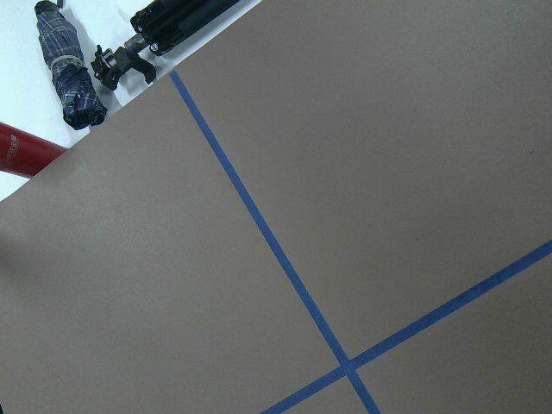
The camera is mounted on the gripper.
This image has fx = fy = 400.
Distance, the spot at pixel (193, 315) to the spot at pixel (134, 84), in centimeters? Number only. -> 38.1
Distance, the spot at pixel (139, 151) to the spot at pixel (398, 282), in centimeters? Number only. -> 33.8
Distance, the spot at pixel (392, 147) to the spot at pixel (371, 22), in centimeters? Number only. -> 14.4
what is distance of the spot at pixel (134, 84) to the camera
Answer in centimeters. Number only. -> 62.2
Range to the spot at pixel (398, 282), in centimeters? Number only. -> 39.1
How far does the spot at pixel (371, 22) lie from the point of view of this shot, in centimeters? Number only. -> 44.0
